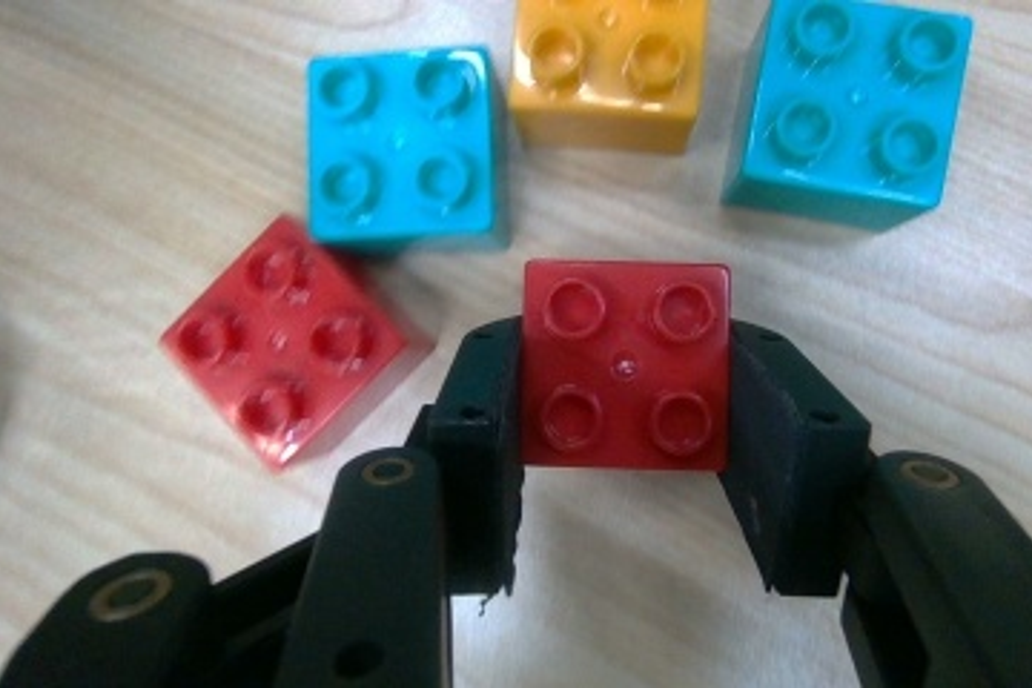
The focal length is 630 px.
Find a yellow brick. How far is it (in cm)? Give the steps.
Position in the image: (606, 53)
Edge pixels: (514, 75), (700, 75)
Span in the image = 700 - 514 = 186 px
Physical span ≈ 3.1 cm
Distance = focal length × physical span / span in the image = 630 × 3.1 / 186 = 10.5 cm
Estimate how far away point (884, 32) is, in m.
0.099
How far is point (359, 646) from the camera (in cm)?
4.8
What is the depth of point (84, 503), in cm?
12.6
